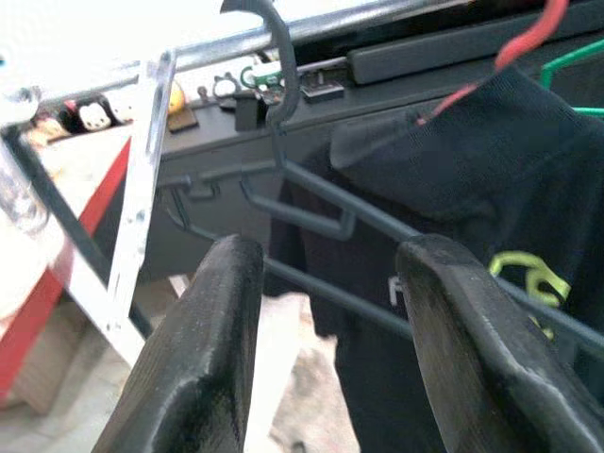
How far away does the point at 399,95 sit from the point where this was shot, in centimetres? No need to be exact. 88 cm
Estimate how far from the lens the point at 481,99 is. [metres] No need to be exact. 0.21 m
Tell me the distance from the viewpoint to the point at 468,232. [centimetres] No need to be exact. 24 cm
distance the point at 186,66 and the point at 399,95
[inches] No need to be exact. 30 in
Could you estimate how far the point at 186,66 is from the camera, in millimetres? 200 mm
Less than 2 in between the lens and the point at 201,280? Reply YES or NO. NO
